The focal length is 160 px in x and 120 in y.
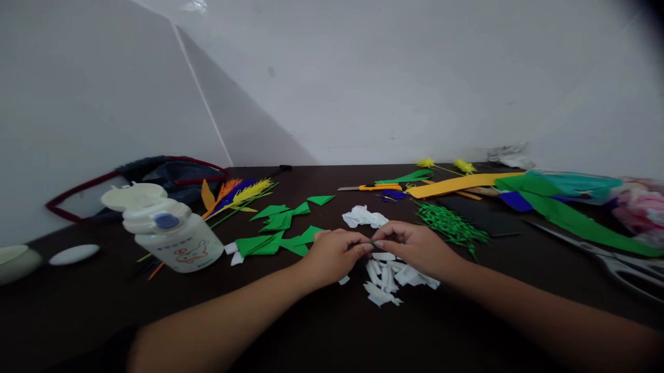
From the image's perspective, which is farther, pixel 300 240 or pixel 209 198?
pixel 209 198

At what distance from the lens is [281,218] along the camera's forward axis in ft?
1.245

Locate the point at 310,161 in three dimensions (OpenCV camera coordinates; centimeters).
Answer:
(-10.2, -15.2, 79.6)

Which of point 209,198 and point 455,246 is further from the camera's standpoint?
point 209,198

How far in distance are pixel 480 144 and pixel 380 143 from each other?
0.473 meters

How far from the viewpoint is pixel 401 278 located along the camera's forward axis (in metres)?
0.235

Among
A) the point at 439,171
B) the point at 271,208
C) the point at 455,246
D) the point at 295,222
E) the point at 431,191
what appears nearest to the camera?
the point at 455,246

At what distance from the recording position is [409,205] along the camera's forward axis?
435 millimetres

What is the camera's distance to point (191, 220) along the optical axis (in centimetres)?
24.2

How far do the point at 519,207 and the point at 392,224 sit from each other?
1.268 feet

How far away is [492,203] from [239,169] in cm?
109.5

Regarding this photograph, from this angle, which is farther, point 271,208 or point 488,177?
point 488,177

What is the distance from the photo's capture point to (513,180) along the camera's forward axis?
0.470 metres

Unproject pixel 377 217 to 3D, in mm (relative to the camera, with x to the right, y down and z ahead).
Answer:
(103, 99, 364)

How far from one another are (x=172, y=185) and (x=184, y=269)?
13.61 inches

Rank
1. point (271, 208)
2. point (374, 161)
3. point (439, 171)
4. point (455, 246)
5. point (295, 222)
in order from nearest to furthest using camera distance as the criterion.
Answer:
point (455, 246), point (295, 222), point (271, 208), point (439, 171), point (374, 161)

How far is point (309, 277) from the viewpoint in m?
0.185

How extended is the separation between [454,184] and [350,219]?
384 millimetres

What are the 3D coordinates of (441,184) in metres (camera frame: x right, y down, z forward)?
(0.355, 0.000, 0.524)

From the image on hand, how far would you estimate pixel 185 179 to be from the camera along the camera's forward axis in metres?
0.480

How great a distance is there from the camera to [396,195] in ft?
1.582

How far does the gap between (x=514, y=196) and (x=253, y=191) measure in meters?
0.725

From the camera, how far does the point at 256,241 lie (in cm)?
32.1
